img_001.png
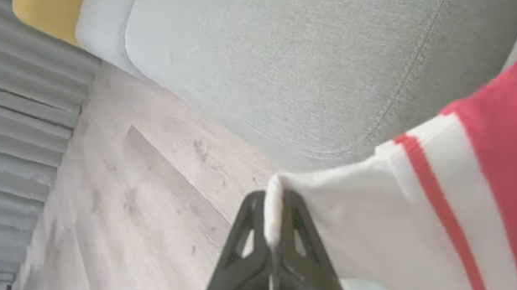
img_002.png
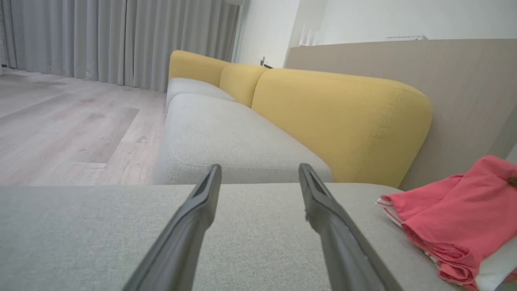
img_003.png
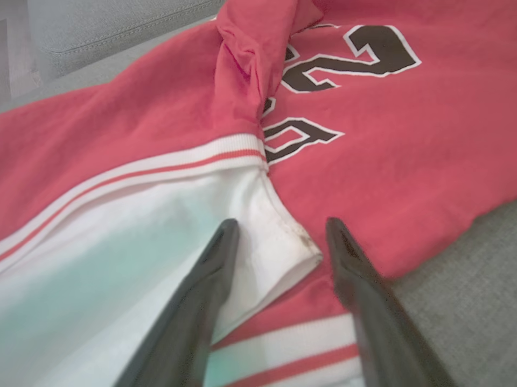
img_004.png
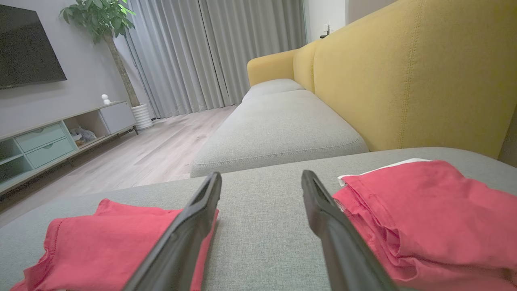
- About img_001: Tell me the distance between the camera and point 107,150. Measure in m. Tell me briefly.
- 2.28 meters, roughly.
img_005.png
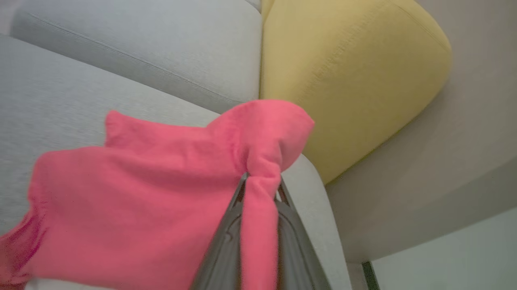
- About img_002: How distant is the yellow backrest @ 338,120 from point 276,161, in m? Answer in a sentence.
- It comes to 0.35 meters.
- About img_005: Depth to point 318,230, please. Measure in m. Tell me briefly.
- About 0.31 meters from the camera.
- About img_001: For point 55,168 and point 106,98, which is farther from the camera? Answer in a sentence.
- Point 55,168 is the farther one.
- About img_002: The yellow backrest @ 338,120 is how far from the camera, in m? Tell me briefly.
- About 0.77 meters from the camera.
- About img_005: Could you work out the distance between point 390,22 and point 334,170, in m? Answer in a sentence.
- They're about 0.38 meters apart.
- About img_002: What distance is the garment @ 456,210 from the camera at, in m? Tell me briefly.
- Looks like 0.27 meters.
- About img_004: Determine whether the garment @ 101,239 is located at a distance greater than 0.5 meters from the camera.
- No
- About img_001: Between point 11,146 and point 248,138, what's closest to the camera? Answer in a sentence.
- Point 248,138 is the nearer one.
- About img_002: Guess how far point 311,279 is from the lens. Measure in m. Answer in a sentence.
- That's 0.20 meters.
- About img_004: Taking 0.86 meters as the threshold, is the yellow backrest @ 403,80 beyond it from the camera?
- No
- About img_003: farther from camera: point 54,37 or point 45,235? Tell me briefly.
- Point 54,37, by depth.
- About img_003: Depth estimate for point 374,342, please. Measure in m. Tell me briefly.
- Estimated at 0.06 meters.
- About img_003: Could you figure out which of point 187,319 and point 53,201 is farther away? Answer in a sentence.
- It's point 53,201.
